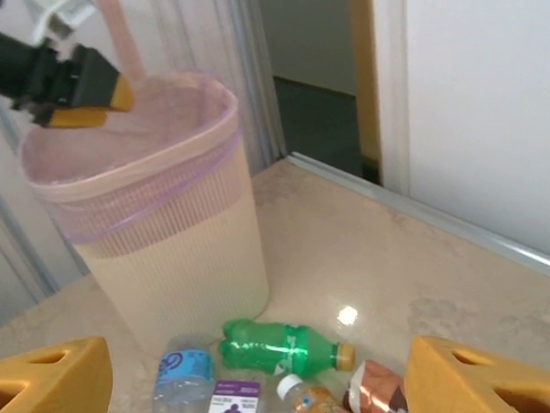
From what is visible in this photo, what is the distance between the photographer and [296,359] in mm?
509

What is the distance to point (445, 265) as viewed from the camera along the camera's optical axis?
0.646m

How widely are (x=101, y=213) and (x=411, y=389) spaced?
1.291 feet

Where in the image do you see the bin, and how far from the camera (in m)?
(180,256), 0.509 m

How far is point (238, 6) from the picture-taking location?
82.7cm

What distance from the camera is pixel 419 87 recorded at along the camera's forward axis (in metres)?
0.737

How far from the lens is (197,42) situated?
0.821m

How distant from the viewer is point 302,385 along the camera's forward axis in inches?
19.15

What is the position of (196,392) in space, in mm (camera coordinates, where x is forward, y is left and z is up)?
(505, 89, -211)

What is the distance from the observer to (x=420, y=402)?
89 mm

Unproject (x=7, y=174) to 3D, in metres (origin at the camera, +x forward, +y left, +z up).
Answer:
(0.699, 0.436, 0.052)

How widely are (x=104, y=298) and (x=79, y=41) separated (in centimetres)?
42.0

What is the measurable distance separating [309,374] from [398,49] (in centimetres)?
52.7

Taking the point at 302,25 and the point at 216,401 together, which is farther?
the point at 302,25

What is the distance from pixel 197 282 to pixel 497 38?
19.95 inches

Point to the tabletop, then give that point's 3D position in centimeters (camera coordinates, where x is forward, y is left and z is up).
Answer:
[438, 280], at (62.7, -22.7, -10.2)

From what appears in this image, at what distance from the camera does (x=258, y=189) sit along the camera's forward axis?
2.970 ft

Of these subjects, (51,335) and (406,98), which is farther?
(406,98)

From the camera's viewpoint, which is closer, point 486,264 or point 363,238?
point 486,264
